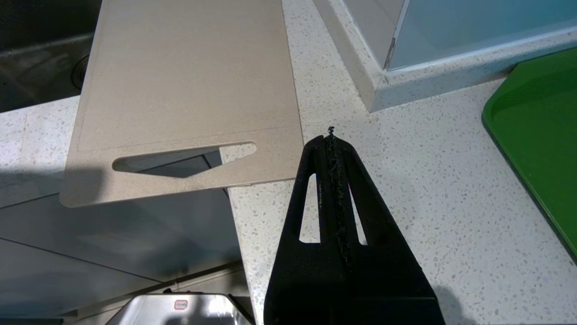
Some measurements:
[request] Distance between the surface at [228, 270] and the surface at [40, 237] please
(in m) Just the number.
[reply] 0.780
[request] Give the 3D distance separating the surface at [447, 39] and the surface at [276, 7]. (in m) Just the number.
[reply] 0.231
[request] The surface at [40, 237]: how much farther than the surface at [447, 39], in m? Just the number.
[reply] 0.180
